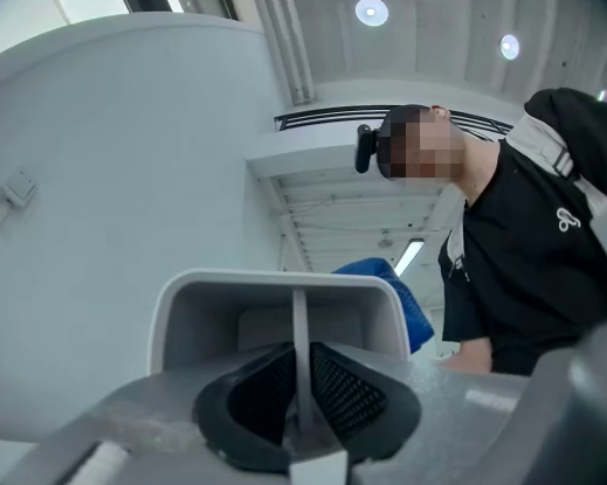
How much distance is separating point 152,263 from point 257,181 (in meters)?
1.17

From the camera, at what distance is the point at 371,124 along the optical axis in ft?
4.42

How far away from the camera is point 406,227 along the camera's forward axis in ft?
7.14

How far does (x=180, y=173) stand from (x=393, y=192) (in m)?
1.89

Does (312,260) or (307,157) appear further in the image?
(312,260)

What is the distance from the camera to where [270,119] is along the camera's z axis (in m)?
1.89

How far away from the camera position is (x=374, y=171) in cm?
160.9

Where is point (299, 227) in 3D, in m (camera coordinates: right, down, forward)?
(-0.045, -0.203, 2.352)

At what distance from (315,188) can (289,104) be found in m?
2.13

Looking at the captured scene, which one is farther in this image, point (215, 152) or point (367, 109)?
point (367, 109)

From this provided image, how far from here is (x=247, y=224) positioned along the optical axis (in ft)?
4.28

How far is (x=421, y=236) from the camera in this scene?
2174mm

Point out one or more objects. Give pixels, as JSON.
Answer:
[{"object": "blue cloth", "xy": [414, 320]}]

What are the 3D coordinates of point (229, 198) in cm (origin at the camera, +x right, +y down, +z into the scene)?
(-47.5, -29.3, 108.5)

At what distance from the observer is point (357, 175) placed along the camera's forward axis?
1.67 m

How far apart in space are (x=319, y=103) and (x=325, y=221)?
2.23m

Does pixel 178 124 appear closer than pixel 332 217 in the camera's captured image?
Yes

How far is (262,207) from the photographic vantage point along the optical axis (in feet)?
5.27
